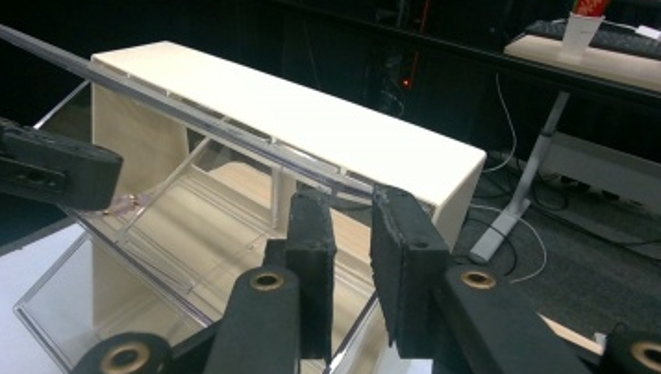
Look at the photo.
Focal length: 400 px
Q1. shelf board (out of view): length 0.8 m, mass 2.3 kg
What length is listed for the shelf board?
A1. 0.8 m

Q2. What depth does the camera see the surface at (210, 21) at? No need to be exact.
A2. 1.3 m.

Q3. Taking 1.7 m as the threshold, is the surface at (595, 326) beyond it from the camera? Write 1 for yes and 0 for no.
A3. 0

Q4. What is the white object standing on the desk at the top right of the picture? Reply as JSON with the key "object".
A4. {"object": "cup"}

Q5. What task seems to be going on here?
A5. A robot seems to be opening or closing a clear door on a cream-coloured storage case.

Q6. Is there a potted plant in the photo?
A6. No, there is no potted plant in the photo.

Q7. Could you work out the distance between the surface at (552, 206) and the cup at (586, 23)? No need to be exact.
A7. 1.0 m.

